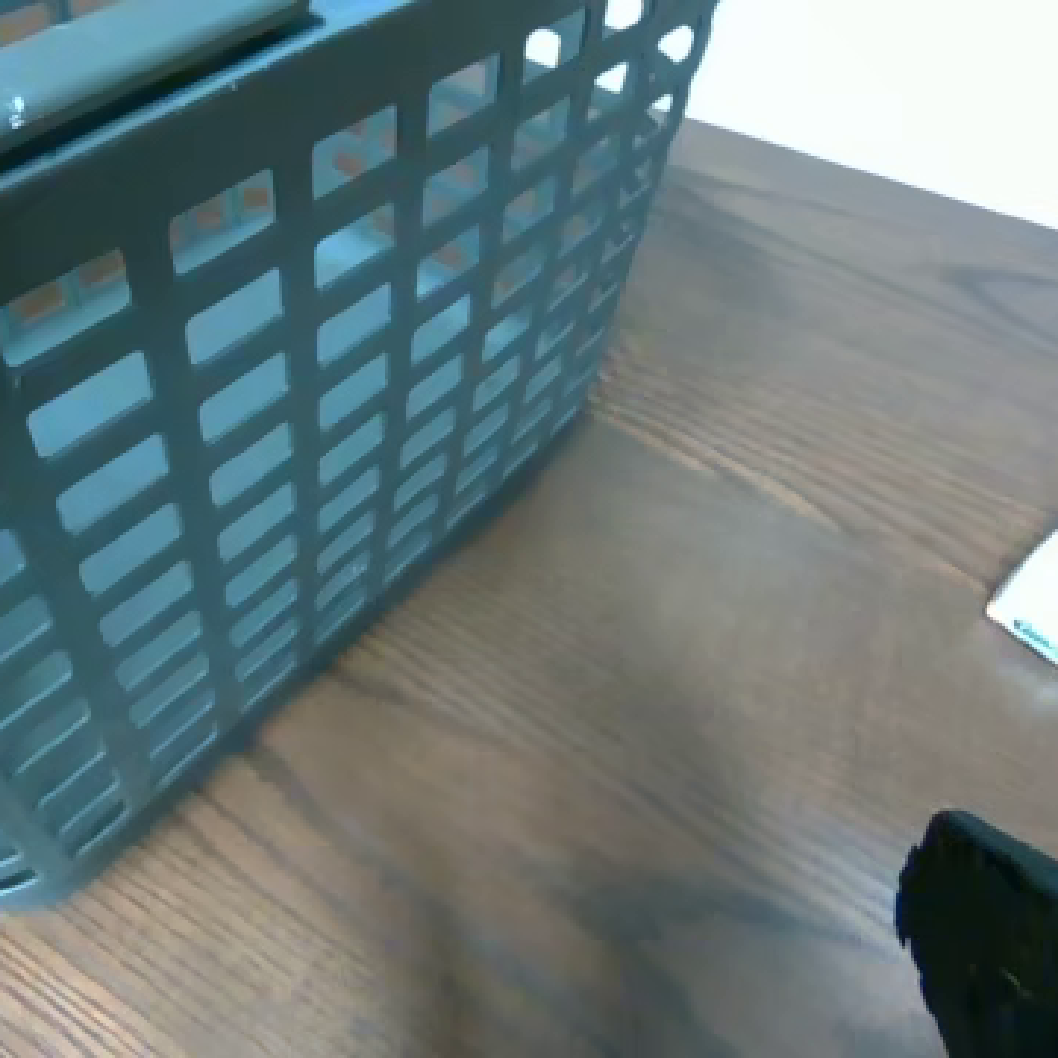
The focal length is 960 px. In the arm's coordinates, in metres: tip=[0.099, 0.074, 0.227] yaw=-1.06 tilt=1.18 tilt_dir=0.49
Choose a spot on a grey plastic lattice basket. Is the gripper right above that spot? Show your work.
Grey plastic lattice basket: pixel (30, 386)
Spot straight below the gripper: below the picture
Offset right in the picture ≈ -0.070 m
Offset up in the picture ≈ 0.090 m
Picture right, in the arm's axes = (cos(yaw), sin(yaw)) = (cos(-1.06), sin(-1.06)) = (0.489, -0.872)
Picture up, in the arm's axes = (-sin(yaw), cos(yaw)) = (0.872, 0.489)
Move = offset right × picture right + offset up × picture up = -0.070 × (0.489, -0.872) + 0.090 × (0.872, 0.489) = (0.044, 0.105) m
New position = tip + move = (0.099, 0.074) + (0.044, 0.105) = (0.143, 0.179) m
Distance to move = √(0.044² + 0.105²) = 0.114 m
Lined up (within 0.02 m)? 0.114 ≥ 0.02, so no
